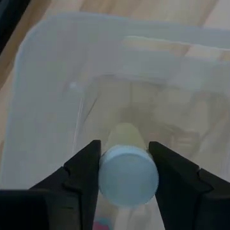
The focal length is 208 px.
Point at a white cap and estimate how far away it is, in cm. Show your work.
Position in the image: (123, 175)
Opposite edges: (99, 174), (158, 177)
Apparent size = sqrt((158 - 99)^2 + (177 - 174)^2) = 59 px
Real size: about 2.4 cm
Depth = focal length * real size / apparent size = 208 * 2.4 / 59 = 8.5 cm
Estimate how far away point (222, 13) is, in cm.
15.1
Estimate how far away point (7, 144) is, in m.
0.172
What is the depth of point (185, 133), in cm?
15.6
